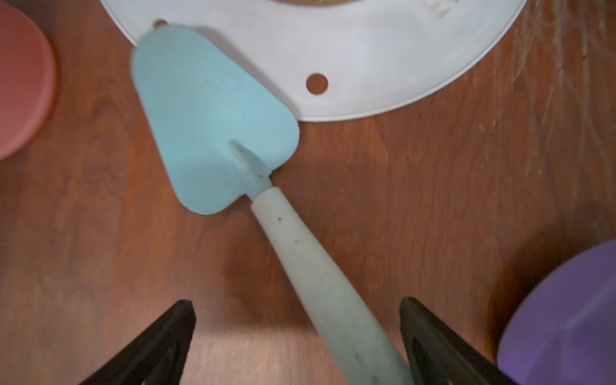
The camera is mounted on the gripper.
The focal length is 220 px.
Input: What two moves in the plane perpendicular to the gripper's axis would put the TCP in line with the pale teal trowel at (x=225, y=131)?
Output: 4.1 centimetres left, then 6.2 centimetres up
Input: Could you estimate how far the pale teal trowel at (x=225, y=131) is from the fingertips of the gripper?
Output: 9.2 centimetres
